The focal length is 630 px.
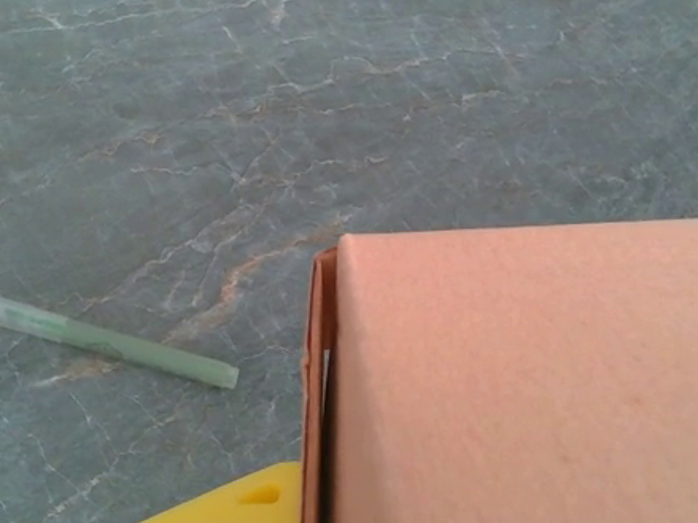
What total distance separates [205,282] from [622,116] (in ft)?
1.116

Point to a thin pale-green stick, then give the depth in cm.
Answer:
[107, 339], 27.7 cm

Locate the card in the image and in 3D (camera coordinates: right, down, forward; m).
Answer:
[582,423], at (0.018, 0.012, 0.048)

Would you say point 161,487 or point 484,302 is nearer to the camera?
point 484,302

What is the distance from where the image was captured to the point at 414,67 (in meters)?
0.429

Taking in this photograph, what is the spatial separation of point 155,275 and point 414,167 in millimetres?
172

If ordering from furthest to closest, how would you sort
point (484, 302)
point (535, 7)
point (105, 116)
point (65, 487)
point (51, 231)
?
1. point (535, 7)
2. point (105, 116)
3. point (51, 231)
4. point (65, 487)
5. point (484, 302)

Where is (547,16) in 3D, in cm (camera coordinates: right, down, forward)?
(15.7, -19.4, 50.2)

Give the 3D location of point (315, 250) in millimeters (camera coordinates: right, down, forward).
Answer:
(-19, -6, 342)

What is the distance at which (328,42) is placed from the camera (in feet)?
1.362

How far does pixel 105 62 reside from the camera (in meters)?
0.354

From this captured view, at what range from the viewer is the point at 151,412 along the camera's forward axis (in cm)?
27.8

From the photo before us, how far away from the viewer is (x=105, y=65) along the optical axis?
0.352 m

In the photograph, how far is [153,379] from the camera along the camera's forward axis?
285 millimetres

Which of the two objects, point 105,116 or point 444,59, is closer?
point 105,116

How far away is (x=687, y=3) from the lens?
1.887ft

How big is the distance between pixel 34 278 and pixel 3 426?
0.069 m

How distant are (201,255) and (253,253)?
0.028 m

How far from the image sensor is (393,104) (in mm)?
408
